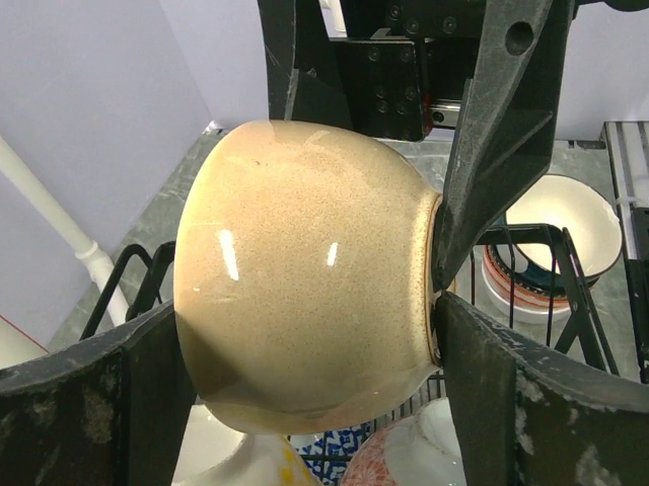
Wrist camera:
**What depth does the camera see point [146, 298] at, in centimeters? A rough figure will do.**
I'd say 29cm.

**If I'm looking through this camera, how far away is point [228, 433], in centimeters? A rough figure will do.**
It's roughly 19cm from the lens.

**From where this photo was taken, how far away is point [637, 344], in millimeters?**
It's roughly 443mm from the lens.

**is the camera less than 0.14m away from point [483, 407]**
Yes.

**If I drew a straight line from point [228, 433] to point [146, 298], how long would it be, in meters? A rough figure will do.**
Approximately 0.14m.

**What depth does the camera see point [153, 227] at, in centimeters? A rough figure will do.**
Point [153, 227] sits about 71cm away.

